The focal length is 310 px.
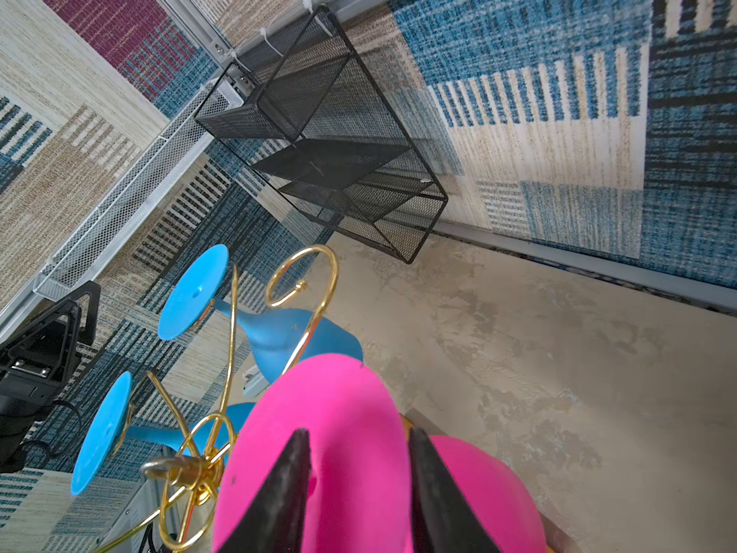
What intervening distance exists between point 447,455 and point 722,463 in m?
0.292

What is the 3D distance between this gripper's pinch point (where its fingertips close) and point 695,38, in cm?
32.7

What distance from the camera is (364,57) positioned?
0.408 meters

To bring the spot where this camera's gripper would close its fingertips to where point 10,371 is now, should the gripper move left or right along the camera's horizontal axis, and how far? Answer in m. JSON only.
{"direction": "left", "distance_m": 0.347}

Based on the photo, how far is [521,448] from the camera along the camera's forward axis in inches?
14.22

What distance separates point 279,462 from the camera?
8.0 centimetres

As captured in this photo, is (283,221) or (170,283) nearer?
(170,283)

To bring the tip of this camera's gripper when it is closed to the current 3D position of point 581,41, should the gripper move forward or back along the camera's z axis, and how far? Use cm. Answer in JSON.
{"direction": "forward", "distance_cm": 16.1}

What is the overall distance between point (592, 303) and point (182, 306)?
450 mm

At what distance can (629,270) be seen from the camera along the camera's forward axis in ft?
1.321

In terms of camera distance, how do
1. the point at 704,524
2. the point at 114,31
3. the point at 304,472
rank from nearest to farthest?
1. the point at 304,472
2. the point at 704,524
3. the point at 114,31

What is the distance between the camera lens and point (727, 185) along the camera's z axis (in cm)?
27.9

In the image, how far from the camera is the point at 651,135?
0.933 feet

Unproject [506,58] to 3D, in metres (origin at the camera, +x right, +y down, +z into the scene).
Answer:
(0.134, -0.197, 0.304)

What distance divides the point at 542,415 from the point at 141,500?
87.4cm

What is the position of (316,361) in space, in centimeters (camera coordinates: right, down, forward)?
(-1.9, 2.9, 11.4)

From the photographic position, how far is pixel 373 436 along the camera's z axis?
0.296 ft

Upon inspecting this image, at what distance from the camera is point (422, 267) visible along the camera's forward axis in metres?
0.580

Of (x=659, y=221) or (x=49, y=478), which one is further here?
(x=49, y=478)

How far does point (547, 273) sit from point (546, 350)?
0.108m

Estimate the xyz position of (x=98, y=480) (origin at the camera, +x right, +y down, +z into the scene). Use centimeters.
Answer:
(-61.8, 43.4, 69.4)

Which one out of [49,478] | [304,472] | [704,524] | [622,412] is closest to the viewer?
[304,472]

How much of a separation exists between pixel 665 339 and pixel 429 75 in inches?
14.86

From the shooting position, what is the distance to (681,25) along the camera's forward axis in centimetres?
21.7

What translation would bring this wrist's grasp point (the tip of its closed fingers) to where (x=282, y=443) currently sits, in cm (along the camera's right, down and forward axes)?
(-2.7, 0.3, 1.0)

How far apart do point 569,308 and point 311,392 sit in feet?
1.340

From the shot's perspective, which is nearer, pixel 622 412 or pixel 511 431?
pixel 622 412
